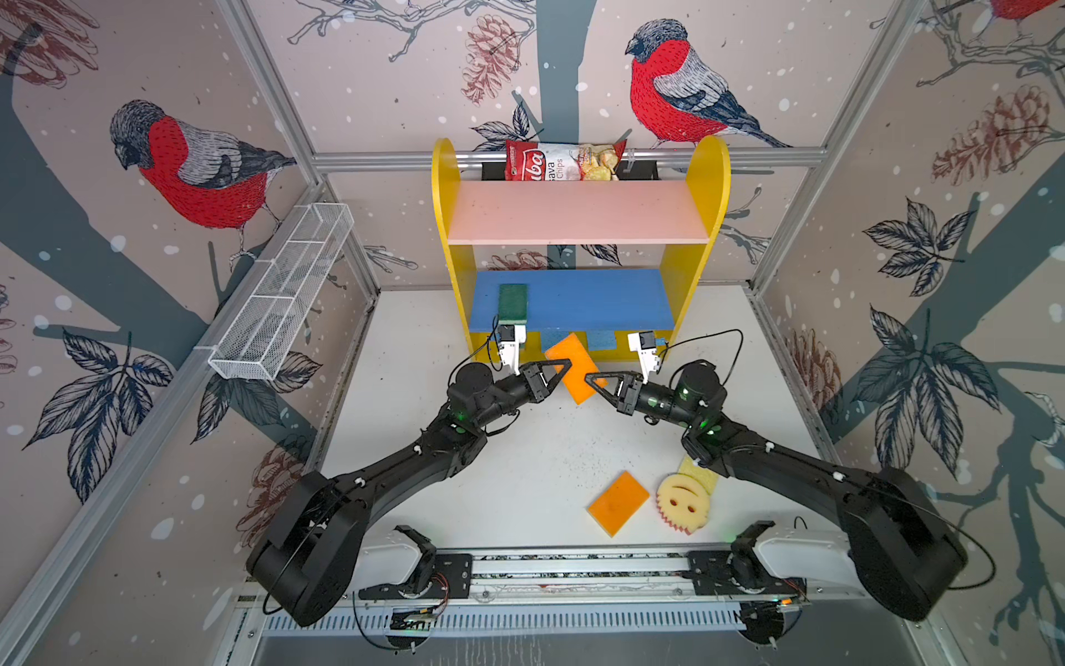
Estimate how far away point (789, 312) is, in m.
1.123
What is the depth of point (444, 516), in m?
0.833
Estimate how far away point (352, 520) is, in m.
0.420
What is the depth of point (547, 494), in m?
0.843
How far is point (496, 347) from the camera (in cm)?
70.9
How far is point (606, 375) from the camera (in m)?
0.726
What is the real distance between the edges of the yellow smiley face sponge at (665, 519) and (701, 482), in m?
0.107
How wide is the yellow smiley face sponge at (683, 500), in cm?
11.4
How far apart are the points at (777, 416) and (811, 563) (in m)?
0.466
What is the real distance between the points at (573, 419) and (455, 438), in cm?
38.8
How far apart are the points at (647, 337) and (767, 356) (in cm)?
56.0
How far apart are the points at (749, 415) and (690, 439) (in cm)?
40.7
